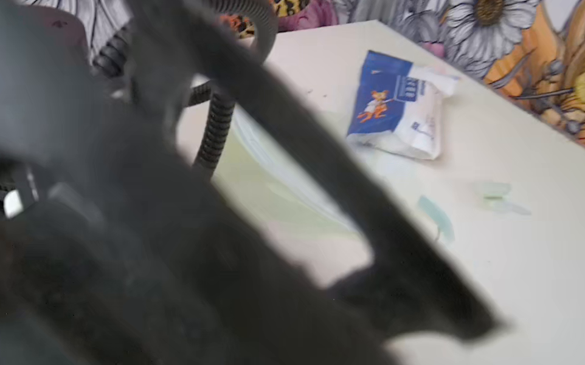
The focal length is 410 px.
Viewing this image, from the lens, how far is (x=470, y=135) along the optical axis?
1.571ft

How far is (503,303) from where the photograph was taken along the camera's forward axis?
1.052ft

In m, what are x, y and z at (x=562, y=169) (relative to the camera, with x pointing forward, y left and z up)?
(0.445, -0.231, 0.006)

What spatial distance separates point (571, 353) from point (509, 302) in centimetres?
4.1

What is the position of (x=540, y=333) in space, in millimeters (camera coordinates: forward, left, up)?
(305, -155, -94)

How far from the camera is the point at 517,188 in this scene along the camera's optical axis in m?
0.42

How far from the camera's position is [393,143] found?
425 mm

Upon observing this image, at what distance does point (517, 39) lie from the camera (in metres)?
0.57

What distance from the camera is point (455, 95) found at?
540 millimetres

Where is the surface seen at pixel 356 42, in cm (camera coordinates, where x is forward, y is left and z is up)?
(64.8, -7.8, 18.1)

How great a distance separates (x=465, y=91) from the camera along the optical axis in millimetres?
549

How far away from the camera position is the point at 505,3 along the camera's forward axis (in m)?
0.58

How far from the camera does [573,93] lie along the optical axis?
1.716ft

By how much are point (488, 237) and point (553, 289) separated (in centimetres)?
5.3
